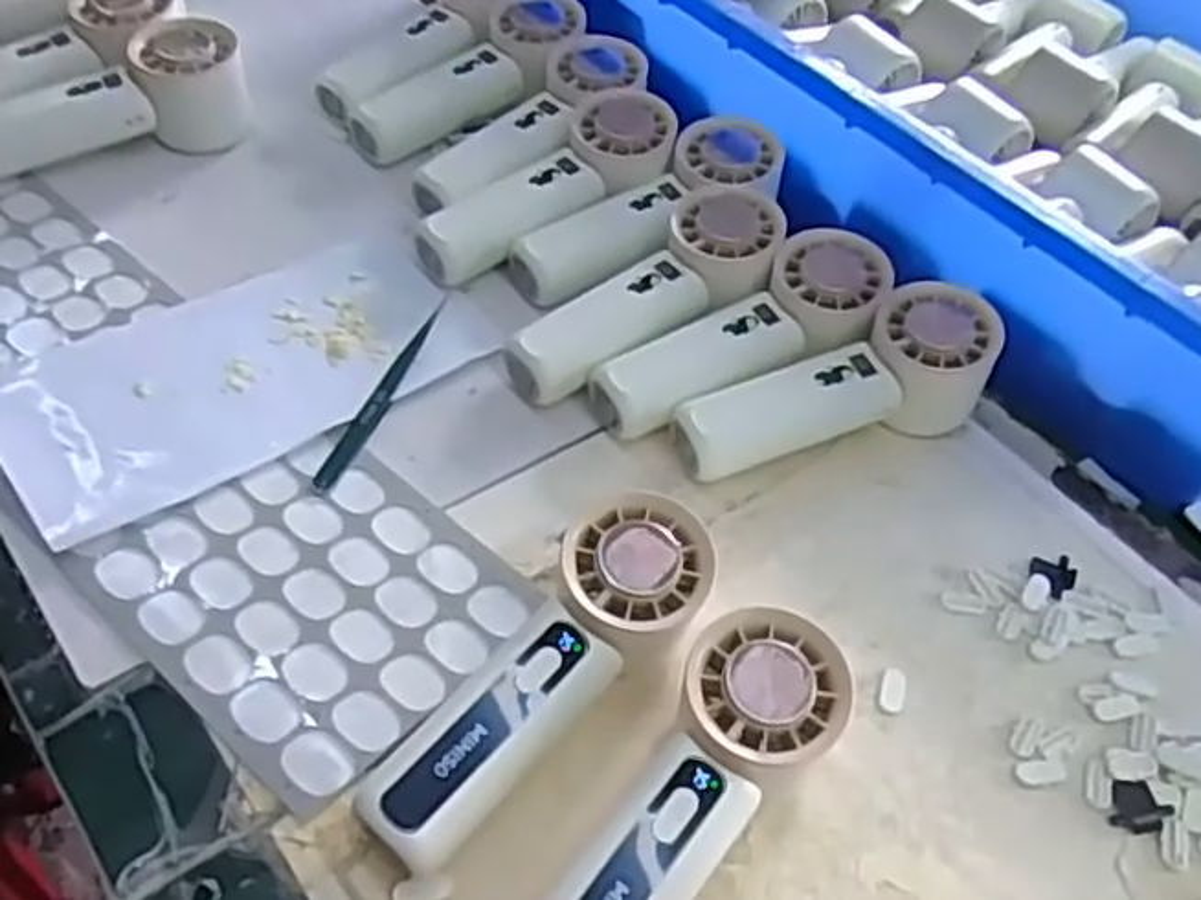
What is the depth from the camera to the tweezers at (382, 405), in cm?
50.5
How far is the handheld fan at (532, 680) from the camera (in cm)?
38.5
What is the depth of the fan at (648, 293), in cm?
52.9
